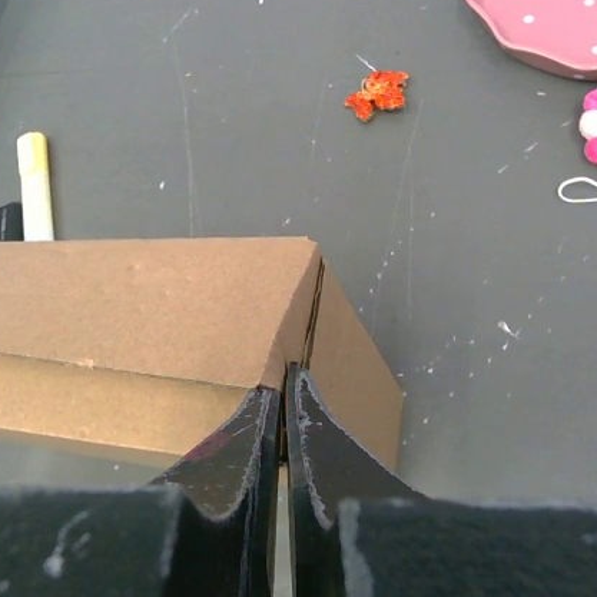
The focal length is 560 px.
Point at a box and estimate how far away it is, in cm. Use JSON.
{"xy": [119, 348], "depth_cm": 15.9}
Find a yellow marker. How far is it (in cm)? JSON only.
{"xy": [30, 145], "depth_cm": 47.0}
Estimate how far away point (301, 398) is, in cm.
11.9
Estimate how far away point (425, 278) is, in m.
0.34
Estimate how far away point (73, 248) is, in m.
0.20
